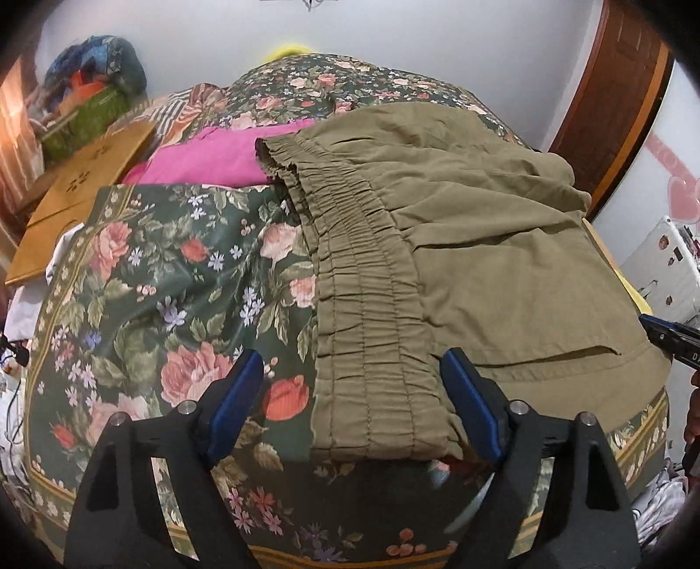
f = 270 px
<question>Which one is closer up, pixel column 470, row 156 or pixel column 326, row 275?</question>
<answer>pixel column 326, row 275</answer>
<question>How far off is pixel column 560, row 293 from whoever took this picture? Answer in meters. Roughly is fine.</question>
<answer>~0.12 meters</answer>
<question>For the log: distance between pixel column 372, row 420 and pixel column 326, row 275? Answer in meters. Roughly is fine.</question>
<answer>~0.08 meters</answer>
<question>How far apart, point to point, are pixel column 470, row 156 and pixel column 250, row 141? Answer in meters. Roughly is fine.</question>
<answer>~0.30 meters</answer>
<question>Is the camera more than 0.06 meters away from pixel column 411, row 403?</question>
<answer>yes</answer>
